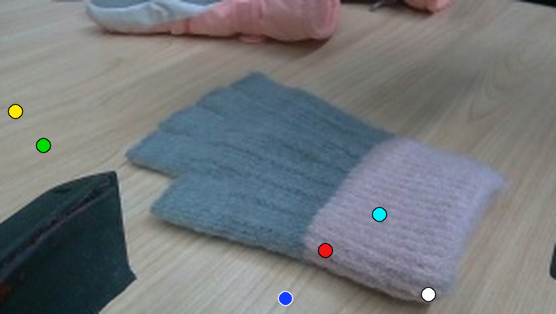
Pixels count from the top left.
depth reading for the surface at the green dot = 229 mm
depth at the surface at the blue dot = 150 mm
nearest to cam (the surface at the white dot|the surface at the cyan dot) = the surface at the white dot
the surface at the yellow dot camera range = 258 mm
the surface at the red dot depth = 154 mm
